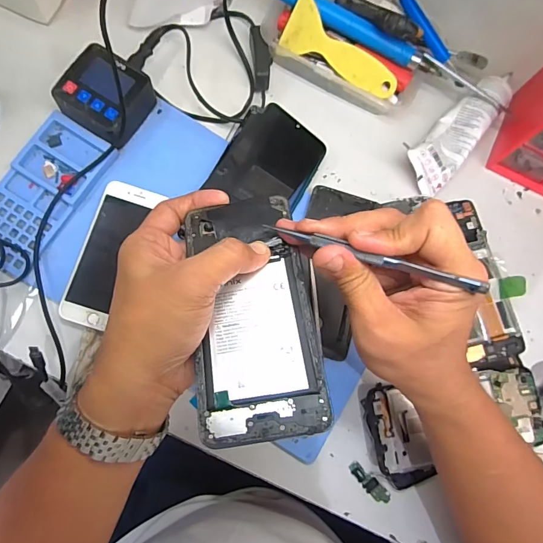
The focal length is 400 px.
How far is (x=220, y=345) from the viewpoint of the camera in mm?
238

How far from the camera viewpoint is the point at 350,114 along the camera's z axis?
0.46 m

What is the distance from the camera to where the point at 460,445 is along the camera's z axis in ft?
0.84

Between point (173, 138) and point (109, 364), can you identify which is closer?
point (109, 364)

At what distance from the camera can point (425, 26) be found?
40.3 cm

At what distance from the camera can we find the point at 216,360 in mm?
234

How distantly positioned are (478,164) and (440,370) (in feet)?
0.97

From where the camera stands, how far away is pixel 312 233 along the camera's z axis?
0.818 ft

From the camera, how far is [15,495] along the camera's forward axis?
0.812ft

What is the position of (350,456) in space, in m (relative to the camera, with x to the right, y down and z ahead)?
(0.072, 0.173, 0.358)

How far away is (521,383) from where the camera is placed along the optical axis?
1.233 ft

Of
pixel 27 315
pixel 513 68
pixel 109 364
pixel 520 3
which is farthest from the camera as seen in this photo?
pixel 513 68

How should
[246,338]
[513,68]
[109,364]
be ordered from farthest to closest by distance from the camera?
[513,68], [246,338], [109,364]

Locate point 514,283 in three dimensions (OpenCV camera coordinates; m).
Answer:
(0.227, 0.014, 0.382)

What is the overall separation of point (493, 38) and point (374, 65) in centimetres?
13.3

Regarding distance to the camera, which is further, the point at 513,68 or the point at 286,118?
the point at 513,68

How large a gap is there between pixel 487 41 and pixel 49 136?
1.493ft

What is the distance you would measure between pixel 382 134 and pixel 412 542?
407 mm

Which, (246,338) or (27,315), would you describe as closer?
(246,338)

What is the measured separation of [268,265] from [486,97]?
0.32 m

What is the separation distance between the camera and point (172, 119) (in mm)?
410

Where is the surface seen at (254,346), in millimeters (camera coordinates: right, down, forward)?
(-11, 47, 238)

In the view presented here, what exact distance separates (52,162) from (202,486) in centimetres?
40.4
